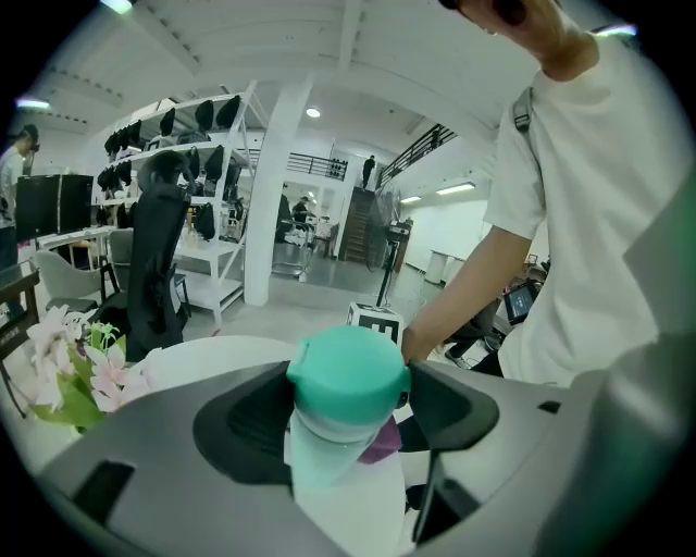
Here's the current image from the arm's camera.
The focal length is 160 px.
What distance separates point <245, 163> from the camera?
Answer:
1.20 metres
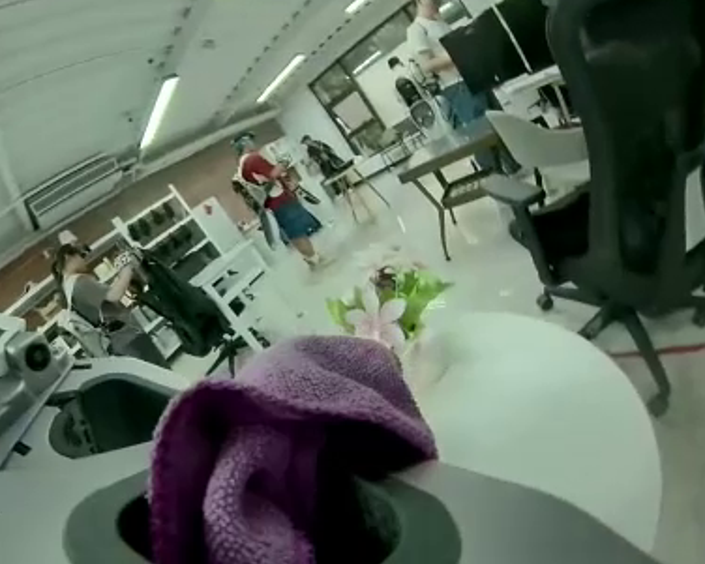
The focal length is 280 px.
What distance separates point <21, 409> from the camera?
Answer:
0.08 metres
